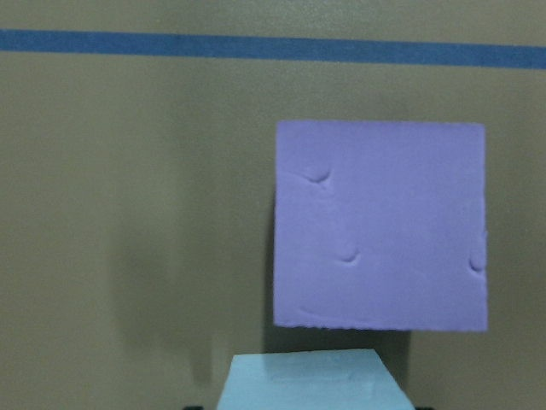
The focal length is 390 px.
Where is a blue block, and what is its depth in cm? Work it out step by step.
Pixel: (327, 379)
Edge pixels: (227, 379), (393, 379)
Size in pixels = 393 − 227 = 166 px
Physical size ≈ 6.0 cm
Depth = focal length × physical size / size in pixels = 390 × 6.0 / 166 = 14.1 cm
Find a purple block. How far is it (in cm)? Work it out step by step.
Pixel: (380, 209)
Edge pixels: (276, 223), (485, 227)
Size in pixels = √((485 − 276)² + (227 − 223)²) = 209 px
Physical size ≈ 6.0 cm
Depth = focal length × physical size / size in pixels = 390 × 6.0 / 209 = 11.2 cm
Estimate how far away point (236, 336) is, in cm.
17.4
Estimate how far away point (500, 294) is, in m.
0.17
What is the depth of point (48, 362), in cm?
17.6
